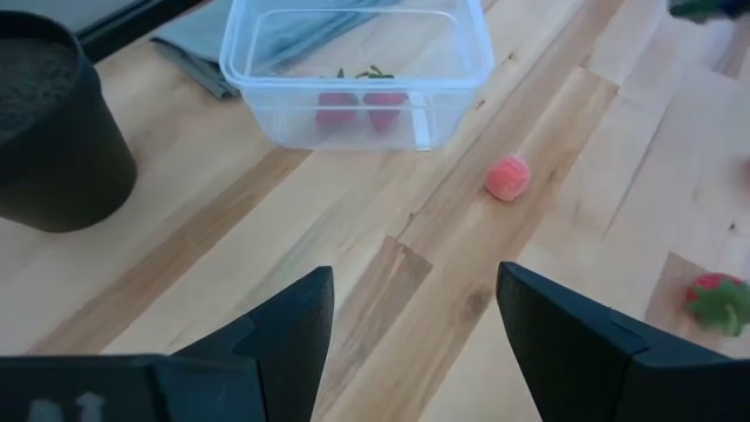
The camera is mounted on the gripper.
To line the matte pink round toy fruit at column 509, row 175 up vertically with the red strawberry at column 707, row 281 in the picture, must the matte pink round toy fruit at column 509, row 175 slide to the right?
Yes.
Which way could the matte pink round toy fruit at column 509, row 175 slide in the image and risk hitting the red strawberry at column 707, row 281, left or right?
Right.
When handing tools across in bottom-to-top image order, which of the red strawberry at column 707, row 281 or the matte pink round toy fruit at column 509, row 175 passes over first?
The red strawberry.
